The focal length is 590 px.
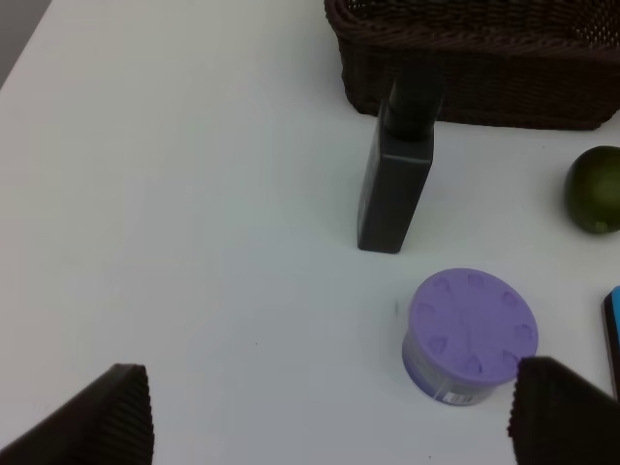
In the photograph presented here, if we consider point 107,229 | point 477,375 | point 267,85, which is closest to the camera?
point 477,375

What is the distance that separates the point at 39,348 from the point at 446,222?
11.98 inches

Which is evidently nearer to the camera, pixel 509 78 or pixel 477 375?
pixel 477 375

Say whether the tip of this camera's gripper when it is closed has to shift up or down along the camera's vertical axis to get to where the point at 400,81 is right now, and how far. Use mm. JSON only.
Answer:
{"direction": "up", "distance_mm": 119}

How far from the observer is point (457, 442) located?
36.2cm

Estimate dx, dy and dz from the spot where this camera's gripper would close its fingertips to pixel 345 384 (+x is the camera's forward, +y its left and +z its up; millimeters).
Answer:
(255, -16, -65)

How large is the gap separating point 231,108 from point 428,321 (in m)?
0.279

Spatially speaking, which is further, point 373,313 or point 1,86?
point 1,86

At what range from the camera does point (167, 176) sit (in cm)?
47.2

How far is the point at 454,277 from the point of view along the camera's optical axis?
0.370 meters

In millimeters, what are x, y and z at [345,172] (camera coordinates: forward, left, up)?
(490, -25, 52)

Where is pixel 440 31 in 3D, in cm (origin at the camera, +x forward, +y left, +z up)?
(44.0, -9.3, 15.2)

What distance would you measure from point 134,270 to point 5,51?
0.295 metres

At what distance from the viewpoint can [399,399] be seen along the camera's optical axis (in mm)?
376

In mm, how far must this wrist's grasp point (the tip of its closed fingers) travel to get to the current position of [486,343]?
242

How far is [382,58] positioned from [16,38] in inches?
14.30

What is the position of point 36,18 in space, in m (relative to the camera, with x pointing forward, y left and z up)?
(0.592, 0.279, 0.216)

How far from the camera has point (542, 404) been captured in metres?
0.108

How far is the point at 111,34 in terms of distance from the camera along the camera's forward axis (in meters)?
0.574

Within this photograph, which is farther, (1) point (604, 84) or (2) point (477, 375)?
(1) point (604, 84)

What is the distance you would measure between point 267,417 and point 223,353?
0.170 feet

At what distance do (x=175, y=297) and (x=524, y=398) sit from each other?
0.322 m

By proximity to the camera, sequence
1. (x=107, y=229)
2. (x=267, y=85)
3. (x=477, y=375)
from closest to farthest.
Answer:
(x=477, y=375)
(x=107, y=229)
(x=267, y=85)

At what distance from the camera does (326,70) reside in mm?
568

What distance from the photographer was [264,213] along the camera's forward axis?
457 millimetres

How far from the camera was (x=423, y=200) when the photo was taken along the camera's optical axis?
1.570 feet

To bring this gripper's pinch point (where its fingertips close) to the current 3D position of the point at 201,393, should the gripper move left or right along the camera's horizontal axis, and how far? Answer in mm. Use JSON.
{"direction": "left", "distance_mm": 75}
